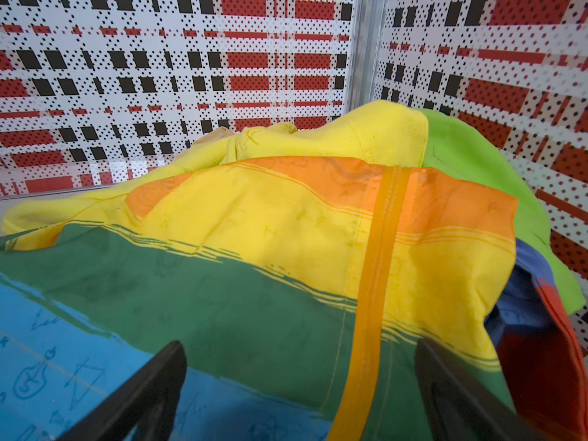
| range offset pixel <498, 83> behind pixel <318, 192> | 83 mm |
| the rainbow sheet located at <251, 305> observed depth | 126 mm |
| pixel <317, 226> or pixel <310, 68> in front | Pixel <317, 226> |
